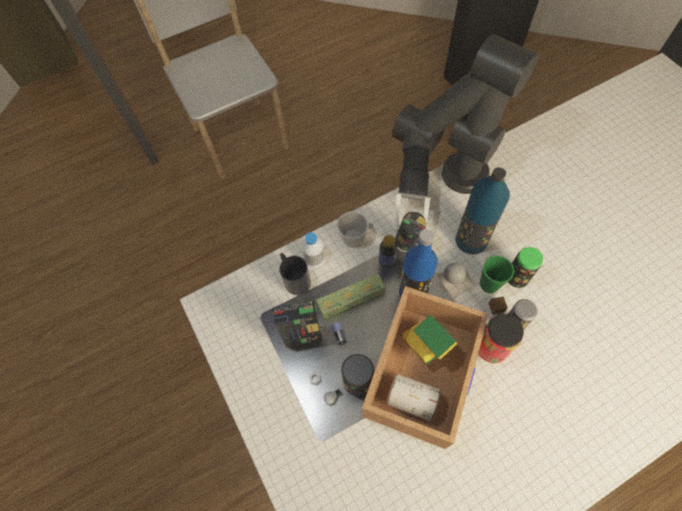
Estimate the distance between the camera and the box at (x=297, y=324). Answer: ~1.10 m
what depth is the mug at (x=295, y=272) at Answer: ~1.32 m
How much distance separates the camera from the bottle at (x=482, y=212)? Answer: ~1.15 m
Give me the range from the camera to point (x=4, y=406). Answer: ~2.11 m
How far does the camera sit from point (x=601, y=341)? Answer: ~1.21 m
